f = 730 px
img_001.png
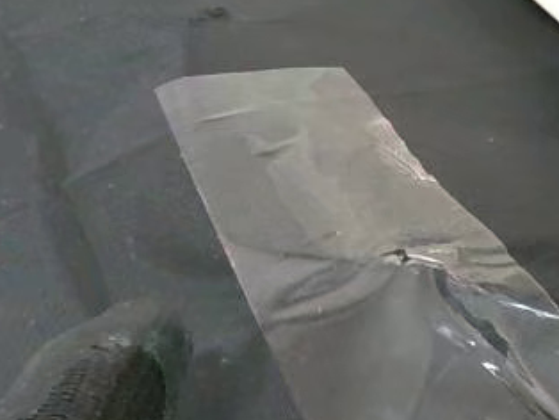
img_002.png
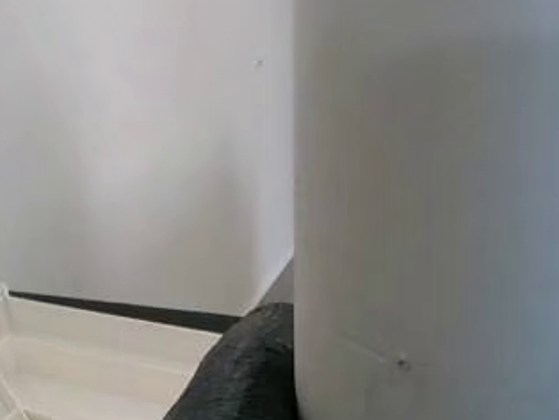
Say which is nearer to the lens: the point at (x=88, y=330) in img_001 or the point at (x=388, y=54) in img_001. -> point at (x=88, y=330) in img_001
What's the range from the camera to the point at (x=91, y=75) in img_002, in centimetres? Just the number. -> 85.4
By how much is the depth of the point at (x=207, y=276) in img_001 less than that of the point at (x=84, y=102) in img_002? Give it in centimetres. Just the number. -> 69.9
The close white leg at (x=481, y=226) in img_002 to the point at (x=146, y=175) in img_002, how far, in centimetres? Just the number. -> 85.0
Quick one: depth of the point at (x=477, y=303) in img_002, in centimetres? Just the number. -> 5.6
